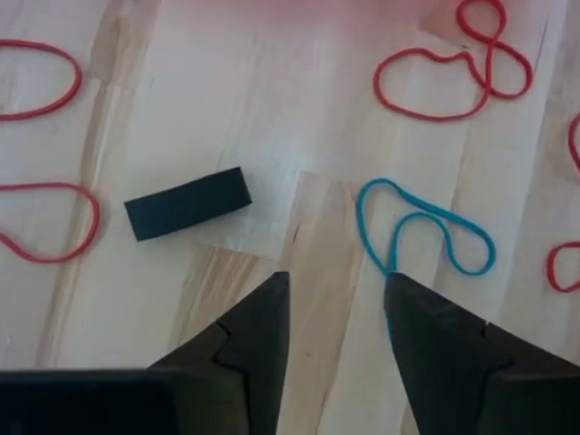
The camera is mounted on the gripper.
- the surface at (317, 390) depth (from camera): 20 cm
- measured depth of the surface at (521, 389): 5 cm
- distance the surface at (232, 260) to the surface at (521, 389): 16 cm
- which nearer the surface at (402, 341) or the surface at (232, 260): the surface at (402, 341)
